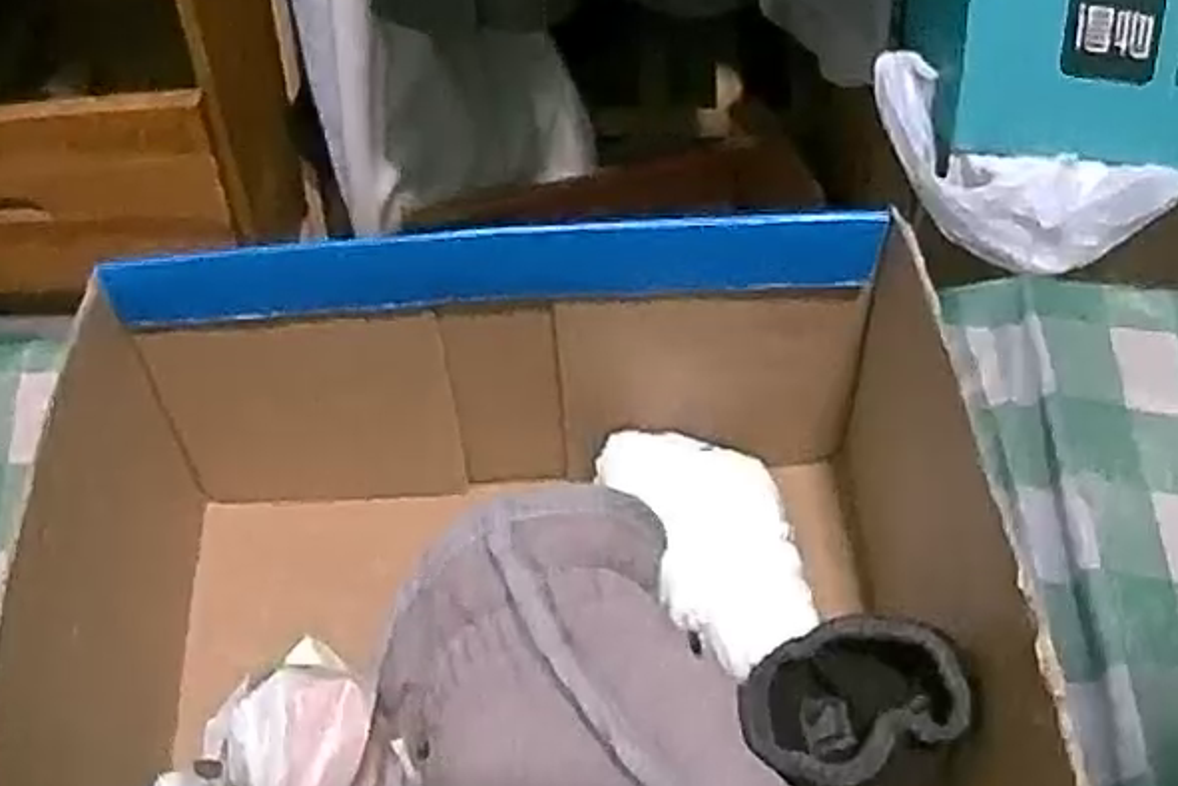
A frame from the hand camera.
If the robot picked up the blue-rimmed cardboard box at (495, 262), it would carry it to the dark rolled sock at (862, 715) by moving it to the right in the frame.
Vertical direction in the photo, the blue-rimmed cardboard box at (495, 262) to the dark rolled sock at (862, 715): down.
